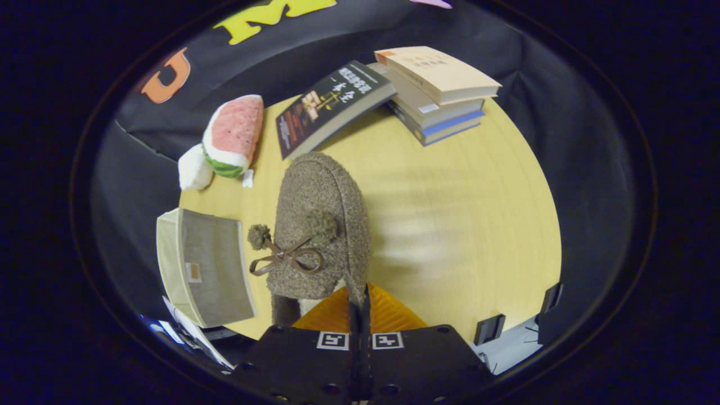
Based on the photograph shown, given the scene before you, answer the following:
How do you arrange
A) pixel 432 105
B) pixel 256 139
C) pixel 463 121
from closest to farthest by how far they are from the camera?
pixel 432 105 < pixel 463 121 < pixel 256 139

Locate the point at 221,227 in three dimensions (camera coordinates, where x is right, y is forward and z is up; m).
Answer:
(-0.303, 0.289, -0.053)

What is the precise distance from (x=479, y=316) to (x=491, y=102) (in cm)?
62.4

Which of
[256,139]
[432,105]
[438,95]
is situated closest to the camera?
[438,95]

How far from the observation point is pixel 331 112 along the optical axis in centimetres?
28.2

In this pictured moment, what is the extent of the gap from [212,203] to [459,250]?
61.7 centimetres

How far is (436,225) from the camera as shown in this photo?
0.897ft

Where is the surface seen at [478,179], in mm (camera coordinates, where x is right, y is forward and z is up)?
(206, 279, 55)

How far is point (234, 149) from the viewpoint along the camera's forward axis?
0.31 m

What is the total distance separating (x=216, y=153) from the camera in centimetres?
28.8

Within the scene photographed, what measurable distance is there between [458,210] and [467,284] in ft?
0.48

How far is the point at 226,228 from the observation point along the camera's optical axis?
304 millimetres

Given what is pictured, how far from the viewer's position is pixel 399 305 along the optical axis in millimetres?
102

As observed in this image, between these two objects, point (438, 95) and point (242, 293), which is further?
point (242, 293)

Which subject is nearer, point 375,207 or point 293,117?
point 375,207

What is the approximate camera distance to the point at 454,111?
0.826 ft

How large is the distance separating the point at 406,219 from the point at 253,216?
31.6cm

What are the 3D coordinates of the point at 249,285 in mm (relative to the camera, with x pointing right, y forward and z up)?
(-257, 302, -203)

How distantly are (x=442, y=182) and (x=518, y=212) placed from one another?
0.555 feet

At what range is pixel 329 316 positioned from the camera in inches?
3.34

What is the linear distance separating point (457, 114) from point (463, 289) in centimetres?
35.5

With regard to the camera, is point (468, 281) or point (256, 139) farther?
point (256, 139)

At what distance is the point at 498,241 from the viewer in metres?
0.24
